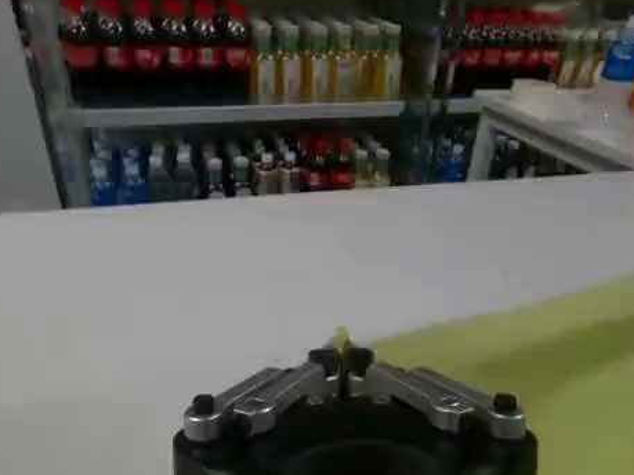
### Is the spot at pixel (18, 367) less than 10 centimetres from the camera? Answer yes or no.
no

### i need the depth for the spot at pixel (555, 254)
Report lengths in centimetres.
roughly 46 centimetres

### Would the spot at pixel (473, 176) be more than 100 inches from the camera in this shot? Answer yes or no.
no

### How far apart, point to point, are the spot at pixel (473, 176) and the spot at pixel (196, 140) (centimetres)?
roughly 81 centimetres

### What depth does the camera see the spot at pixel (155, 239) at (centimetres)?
roughly 45 centimetres

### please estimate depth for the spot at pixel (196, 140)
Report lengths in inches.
roughly 54 inches

